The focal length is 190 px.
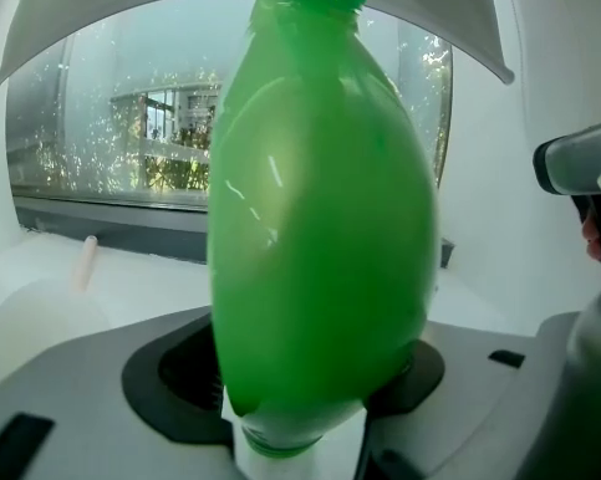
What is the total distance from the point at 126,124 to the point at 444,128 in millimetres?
723

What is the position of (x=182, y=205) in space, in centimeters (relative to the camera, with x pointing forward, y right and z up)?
(29.6, -21.2, 5.8)

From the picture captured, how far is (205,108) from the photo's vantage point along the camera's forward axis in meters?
0.325

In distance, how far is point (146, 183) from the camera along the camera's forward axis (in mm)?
367

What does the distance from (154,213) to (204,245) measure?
121 millimetres

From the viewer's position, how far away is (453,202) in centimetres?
28.4

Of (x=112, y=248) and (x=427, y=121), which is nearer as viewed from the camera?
(x=112, y=248)

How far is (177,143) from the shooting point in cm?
35.0

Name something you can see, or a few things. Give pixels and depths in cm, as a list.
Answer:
- green plastic cleaner bottle (317, 209): 4.3 cm

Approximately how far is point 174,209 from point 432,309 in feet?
1.353

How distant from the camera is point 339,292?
0.047 meters

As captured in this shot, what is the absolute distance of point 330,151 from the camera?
4.1 centimetres

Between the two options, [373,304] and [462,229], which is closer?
[373,304]

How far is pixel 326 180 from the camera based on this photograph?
0.042 m

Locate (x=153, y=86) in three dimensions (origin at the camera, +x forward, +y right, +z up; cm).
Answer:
(27.9, -34.6, 35.5)

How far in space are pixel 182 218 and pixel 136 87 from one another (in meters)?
0.399

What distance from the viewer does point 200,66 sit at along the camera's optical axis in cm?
27.8

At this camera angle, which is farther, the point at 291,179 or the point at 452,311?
the point at 452,311
